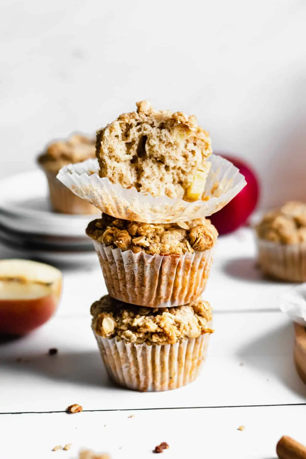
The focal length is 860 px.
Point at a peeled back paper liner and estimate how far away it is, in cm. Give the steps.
Location: (145, 201)
Endpoints: (59, 179), (237, 193)
Size in the image = sqrt((237 - 59)^2 + (193 - 179)^2) = 179 px
True size: about 9.4 cm
Depth = focal length * true size / size in the image = 860 * 9.4 / 179 = 45.2 cm
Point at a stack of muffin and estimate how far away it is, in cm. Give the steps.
Location: (153, 254)
Endpoints: (148, 103), (153, 390)
Size in the image = sqrt((153 - 148)^2 + (390 - 103)^2) = 287 px
True size: about 15.4 cm
Depth = focal length * true size / size in the image = 860 * 15.4 / 287 = 46.1 cm
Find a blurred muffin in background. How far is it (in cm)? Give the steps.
Location: (60, 160)
Endpoints: (66, 213), (71, 135)
Size in the image = sqrt((71 - 66)^2 + (213 - 135)^2) = 78 px
True size: about 6.1 cm
Depth = focal length * true size / size in the image = 860 * 6.1 / 78 = 67.3 cm
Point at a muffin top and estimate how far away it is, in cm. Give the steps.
Location: (154, 235)
Endpoints: (86, 231), (215, 239)
Size in the image = sqrt((215 - 86)^2 + (239 - 231)^2) = 129 px
True size: about 6.9 cm
Depth = focal length * true size / size in the image = 860 * 6.9 / 129 = 46.0 cm
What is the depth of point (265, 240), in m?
0.64
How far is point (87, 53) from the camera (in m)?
0.79
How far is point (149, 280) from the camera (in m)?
0.46
